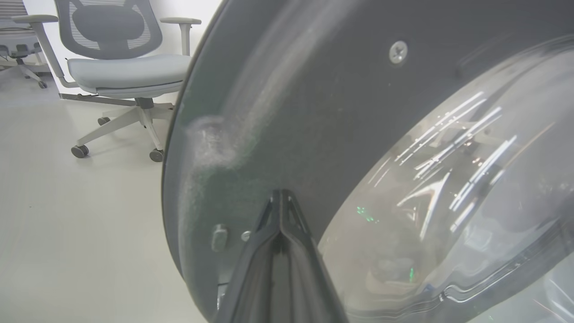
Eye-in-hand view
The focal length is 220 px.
Say the depth of the surface at [98, 31]. A rough figure will do. Answer in a sentence. Answer: The surface at [98, 31] sits about 94 cm away.
Camera-to-surface at [105, 246] range? A rough figure will do. Tell me briefly. Answer: 61 cm.
How far away from the viewer does the surface at [50, 234] sit? A rough figure will do. Answer in a sentence. Answer: The surface at [50, 234] sits about 62 cm away.
